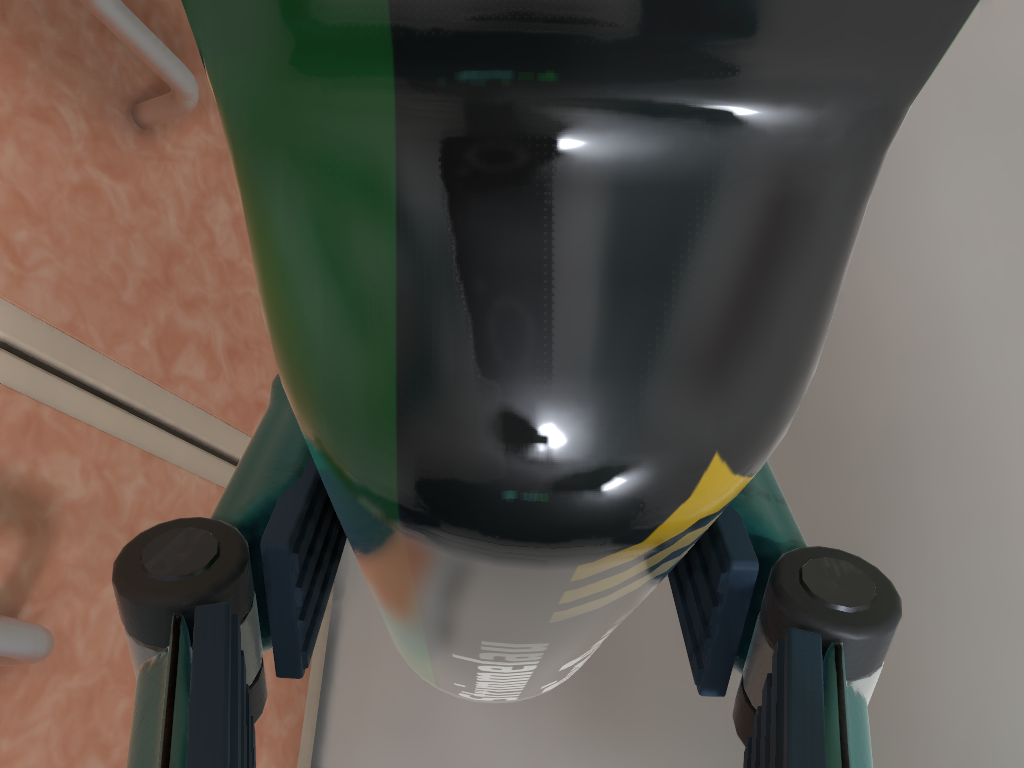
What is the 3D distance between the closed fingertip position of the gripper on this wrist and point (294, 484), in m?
0.036

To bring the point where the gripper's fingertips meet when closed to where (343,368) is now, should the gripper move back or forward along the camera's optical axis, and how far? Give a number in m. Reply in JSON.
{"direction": "back", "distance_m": 0.070}

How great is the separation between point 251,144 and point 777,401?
1.77 inches

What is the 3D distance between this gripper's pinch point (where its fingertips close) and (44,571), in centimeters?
21.3

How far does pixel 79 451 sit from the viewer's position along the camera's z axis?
11.74 inches

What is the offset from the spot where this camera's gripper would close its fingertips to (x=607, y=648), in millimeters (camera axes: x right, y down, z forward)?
(41, 96, 228)

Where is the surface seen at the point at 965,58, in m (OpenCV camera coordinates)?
(0.216, -0.155, 0.411)

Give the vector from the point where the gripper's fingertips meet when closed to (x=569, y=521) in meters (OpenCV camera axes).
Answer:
(0.005, -0.005, -0.070)

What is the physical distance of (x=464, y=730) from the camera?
374 millimetres

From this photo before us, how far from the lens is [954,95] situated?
0.405 meters

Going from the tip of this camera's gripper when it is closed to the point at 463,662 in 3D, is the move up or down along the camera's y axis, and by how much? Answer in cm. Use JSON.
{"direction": "down", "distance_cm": 2.6}

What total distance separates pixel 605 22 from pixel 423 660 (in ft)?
0.376

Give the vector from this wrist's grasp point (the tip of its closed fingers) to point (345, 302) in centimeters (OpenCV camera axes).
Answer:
(-1.2, -2.1, -7.1)

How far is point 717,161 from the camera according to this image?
0.210ft

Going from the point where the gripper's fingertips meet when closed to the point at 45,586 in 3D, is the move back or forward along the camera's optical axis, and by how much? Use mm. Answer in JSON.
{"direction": "forward", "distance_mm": 143}

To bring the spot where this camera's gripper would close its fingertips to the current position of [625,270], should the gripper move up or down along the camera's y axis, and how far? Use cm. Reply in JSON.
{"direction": "up", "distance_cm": 2.4}

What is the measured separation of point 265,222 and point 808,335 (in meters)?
0.043

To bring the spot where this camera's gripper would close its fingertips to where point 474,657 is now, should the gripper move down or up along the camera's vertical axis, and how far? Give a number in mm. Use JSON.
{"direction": "down", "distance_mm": 23}

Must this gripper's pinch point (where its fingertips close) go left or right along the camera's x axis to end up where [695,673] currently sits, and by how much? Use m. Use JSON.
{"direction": "right", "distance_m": 0.025}

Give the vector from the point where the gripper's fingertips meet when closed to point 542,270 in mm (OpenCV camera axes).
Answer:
(3, -24, -72)
